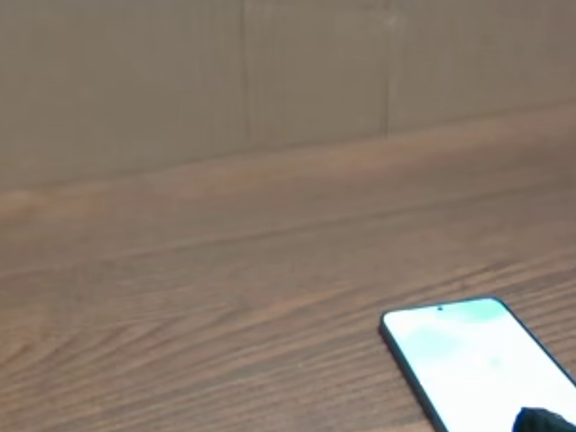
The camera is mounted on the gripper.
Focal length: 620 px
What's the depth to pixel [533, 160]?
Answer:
Roughly 59.5 cm
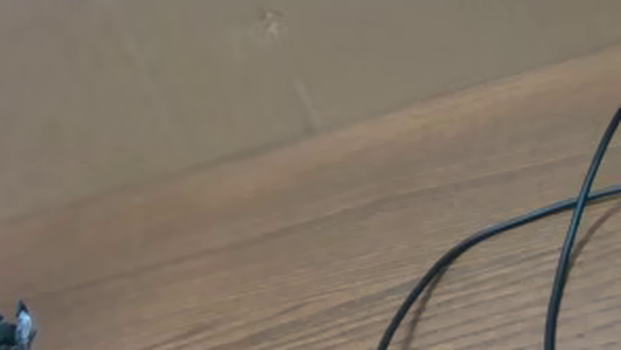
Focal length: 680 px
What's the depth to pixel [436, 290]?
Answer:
Roughly 39.9 cm
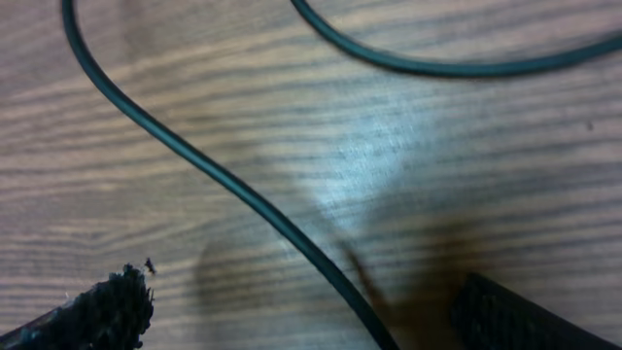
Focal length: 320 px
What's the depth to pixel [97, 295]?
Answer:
Roughly 7.4 cm
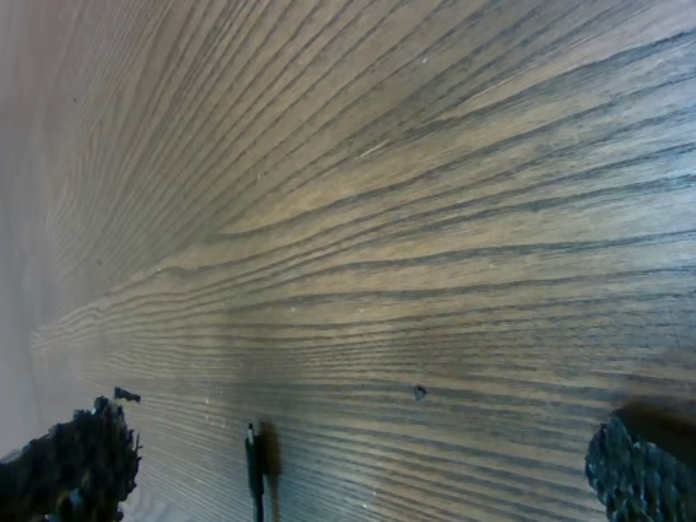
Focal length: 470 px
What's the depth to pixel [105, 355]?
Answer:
Roughly 42.7 cm
